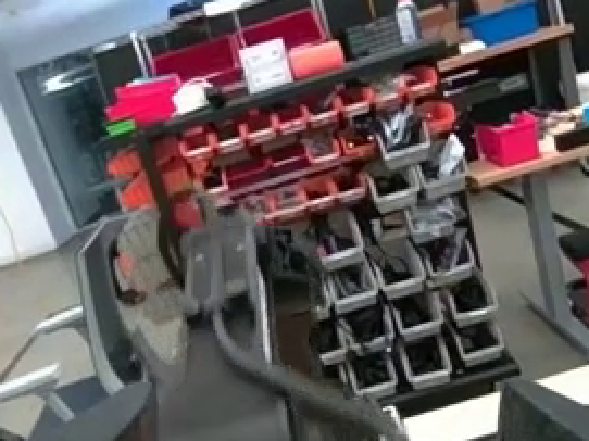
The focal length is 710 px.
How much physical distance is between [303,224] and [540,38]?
94.68 inches

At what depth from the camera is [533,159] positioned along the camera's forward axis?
89.71 inches

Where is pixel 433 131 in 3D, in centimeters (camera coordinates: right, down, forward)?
(42.3, -26.8, 222.0)

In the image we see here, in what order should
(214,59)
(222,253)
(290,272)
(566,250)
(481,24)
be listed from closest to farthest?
(222,253) → (290,272) → (566,250) → (214,59) → (481,24)

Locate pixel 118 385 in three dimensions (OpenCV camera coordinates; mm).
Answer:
(-565, 529, 2188)

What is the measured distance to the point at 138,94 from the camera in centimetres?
261.8

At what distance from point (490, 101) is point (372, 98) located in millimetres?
2128

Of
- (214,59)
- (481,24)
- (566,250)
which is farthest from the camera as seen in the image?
(481,24)

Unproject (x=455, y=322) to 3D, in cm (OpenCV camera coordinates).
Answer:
(53.2, 34.3, 234.9)

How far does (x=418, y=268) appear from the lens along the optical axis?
230.9 cm

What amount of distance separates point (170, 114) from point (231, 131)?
32.4 centimetres

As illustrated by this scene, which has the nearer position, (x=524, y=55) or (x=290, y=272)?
(x=290, y=272)

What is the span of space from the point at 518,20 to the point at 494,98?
1.675ft

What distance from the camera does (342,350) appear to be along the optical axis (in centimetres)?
233.1

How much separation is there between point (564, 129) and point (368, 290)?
806 mm

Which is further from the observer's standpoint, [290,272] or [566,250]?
[566,250]

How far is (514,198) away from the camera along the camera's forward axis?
4403 mm

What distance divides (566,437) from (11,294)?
519.7 cm

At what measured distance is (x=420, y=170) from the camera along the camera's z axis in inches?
88.21

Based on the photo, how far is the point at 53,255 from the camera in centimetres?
532.7

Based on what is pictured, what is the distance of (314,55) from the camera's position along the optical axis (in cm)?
221.2

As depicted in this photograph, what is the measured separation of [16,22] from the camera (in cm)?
513.2

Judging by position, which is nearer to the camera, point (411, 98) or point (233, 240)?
point (233, 240)
